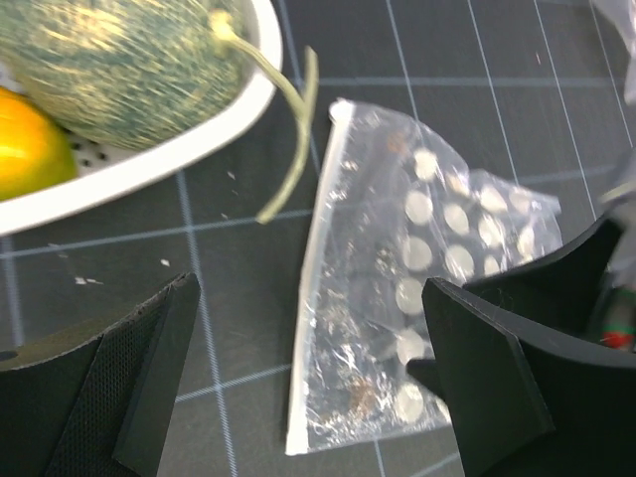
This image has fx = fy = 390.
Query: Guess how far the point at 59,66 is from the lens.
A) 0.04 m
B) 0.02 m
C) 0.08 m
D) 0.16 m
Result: D
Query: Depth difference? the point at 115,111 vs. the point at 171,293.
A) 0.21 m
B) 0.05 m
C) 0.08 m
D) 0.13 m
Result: B
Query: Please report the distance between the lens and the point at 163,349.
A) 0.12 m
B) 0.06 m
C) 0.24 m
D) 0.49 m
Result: A
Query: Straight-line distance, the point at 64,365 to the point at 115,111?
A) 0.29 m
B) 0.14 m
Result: B
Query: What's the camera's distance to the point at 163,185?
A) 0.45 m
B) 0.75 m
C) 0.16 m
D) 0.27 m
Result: D
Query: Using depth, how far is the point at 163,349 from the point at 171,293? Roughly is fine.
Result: 0.02 m
